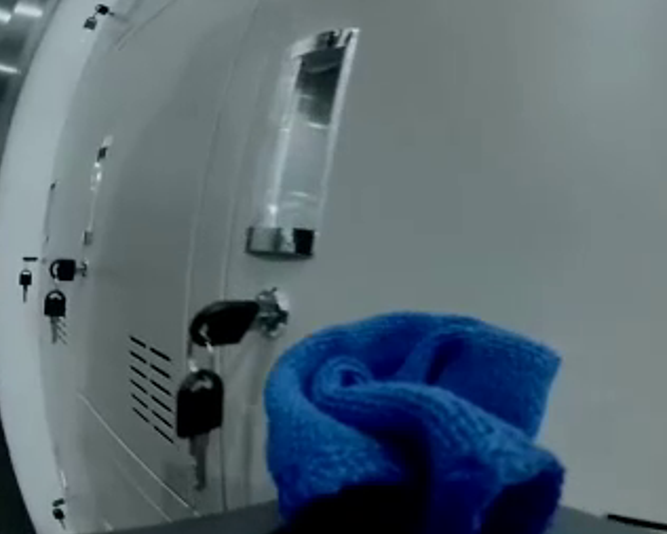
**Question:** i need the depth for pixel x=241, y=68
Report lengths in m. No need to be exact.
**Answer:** approx. 0.18 meters

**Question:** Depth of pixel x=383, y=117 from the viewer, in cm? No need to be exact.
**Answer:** approx. 12 centimeters

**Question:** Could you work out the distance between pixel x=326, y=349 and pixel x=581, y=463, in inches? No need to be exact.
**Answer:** approx. 3 inches

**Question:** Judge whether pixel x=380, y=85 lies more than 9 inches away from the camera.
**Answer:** no

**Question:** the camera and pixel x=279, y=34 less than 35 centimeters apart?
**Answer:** yes

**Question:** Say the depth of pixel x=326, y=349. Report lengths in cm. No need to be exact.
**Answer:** approx. 9 centimeters

